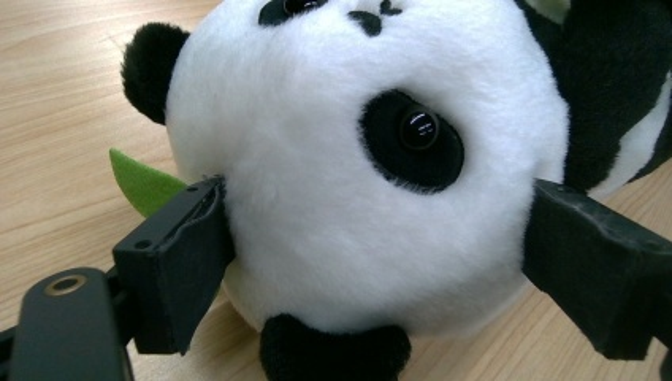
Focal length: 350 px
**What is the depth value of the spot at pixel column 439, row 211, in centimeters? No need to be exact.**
7 cm

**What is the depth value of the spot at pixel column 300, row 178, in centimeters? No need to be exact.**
8 cm

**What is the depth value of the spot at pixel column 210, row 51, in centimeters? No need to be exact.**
9 cm

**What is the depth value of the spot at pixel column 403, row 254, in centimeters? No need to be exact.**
7 cm

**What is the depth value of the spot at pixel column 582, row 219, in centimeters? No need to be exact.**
7 cm

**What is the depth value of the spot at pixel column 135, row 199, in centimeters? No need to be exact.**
13 cm

